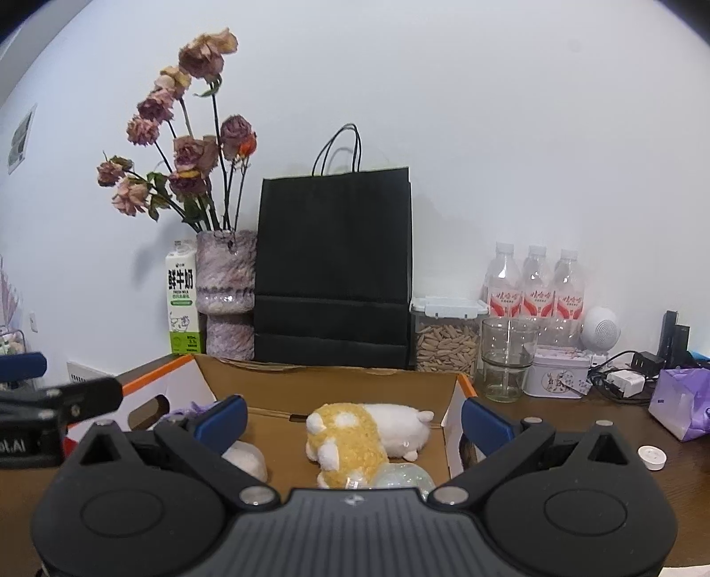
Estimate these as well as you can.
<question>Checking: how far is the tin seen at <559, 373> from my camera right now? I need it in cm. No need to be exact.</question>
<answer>42cm</answer>
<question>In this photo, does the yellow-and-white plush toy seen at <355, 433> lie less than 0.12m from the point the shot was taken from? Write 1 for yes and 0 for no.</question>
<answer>0</answer>
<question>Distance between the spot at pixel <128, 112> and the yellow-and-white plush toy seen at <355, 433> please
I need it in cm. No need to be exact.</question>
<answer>108cm</answer>
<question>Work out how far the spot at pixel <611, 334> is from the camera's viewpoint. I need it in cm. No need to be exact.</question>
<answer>45cm</answer>
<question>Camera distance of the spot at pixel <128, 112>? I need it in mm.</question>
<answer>671mm</answer>
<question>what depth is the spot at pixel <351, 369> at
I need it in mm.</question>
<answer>362mm</answer>
